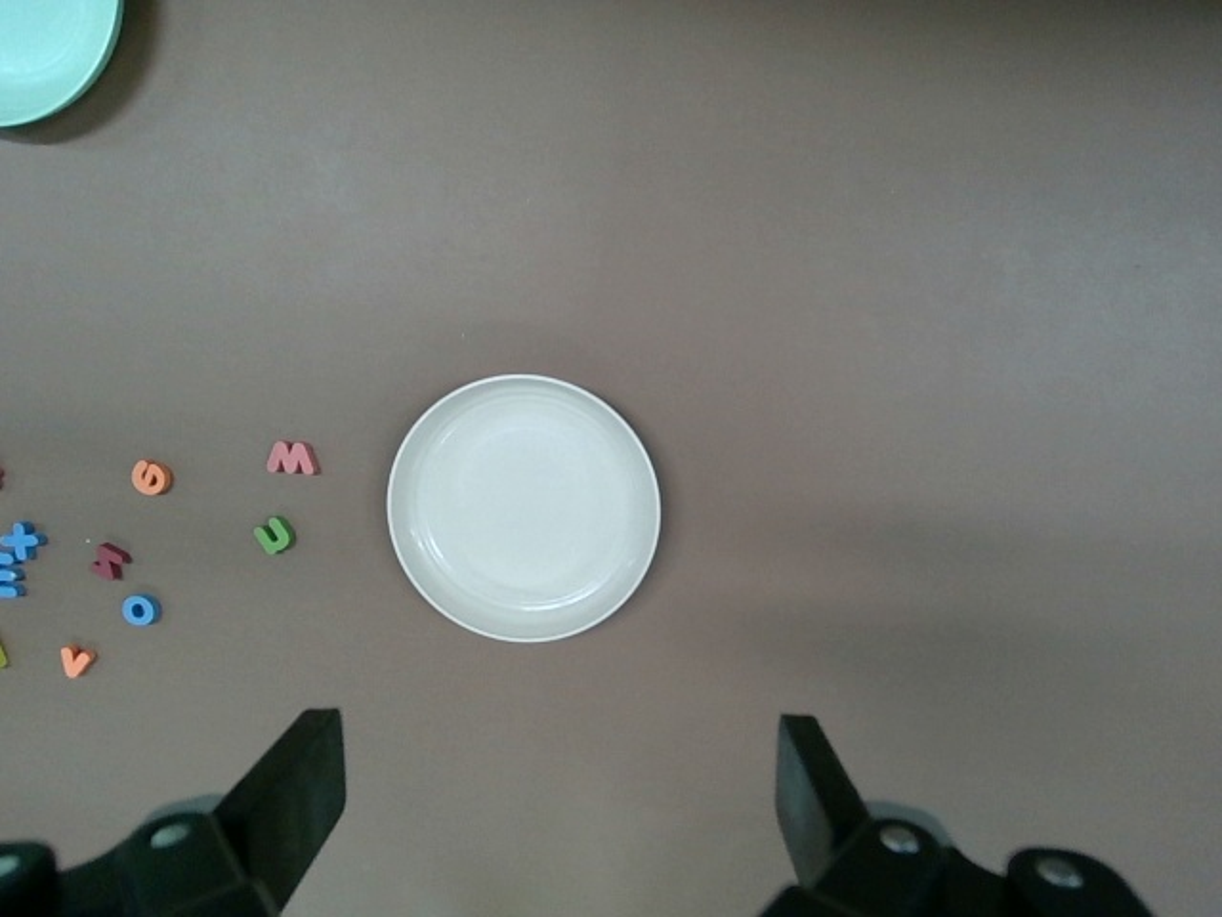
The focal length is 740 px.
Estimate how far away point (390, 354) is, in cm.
54.4
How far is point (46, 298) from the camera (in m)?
0.546
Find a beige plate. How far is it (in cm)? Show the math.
Position in the image: (524, 507)
Edges: (386, 509), (661, 509)
Apparent size = 661 - 386 = 275 px
True size: about 20.1 cm
Depth = focal length * true size / apparent size = 740 * 20.1 / 275 = 54.1 cm
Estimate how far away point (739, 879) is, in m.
0.608
